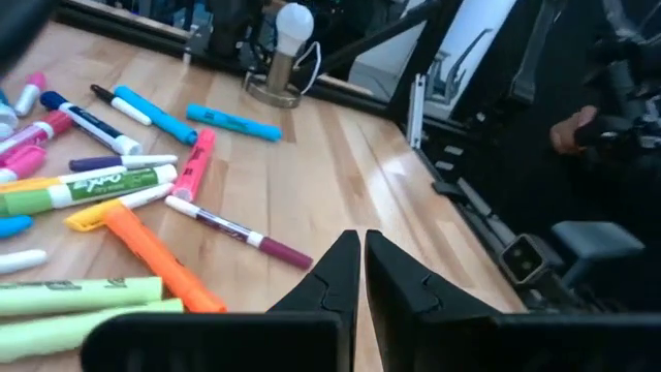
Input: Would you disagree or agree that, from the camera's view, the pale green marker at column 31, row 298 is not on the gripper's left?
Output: disagree
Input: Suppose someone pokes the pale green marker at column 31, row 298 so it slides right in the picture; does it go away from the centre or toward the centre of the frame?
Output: toward the centre
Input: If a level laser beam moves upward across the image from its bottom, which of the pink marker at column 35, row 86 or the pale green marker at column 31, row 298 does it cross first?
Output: the pale green marker
